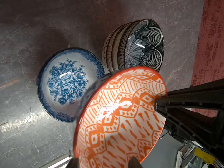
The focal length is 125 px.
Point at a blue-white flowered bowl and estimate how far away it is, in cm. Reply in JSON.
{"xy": [65, 82], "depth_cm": 24.4}
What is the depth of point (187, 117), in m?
0.14
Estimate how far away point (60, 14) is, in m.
0.23
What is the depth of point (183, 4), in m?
0.44
